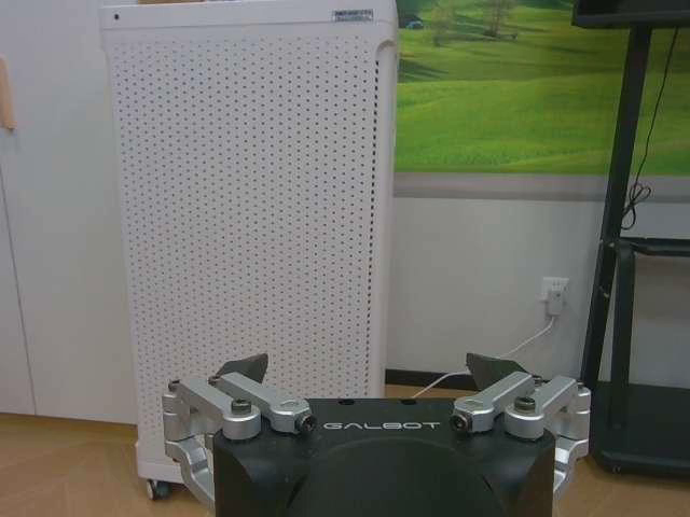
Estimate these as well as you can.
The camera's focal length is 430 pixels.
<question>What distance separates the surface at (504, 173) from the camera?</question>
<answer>1337 mm.</answer>
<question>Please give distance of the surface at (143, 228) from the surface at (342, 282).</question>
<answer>397 mm.</answer>
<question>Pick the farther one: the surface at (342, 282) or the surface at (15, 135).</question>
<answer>The surface at (15, 135).</answer>
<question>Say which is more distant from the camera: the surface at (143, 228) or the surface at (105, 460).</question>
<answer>The surface at (105, 460).</answer>
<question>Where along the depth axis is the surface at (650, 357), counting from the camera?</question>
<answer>1403 mm.</answer>
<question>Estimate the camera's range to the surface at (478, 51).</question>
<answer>1272 mm.</answer>
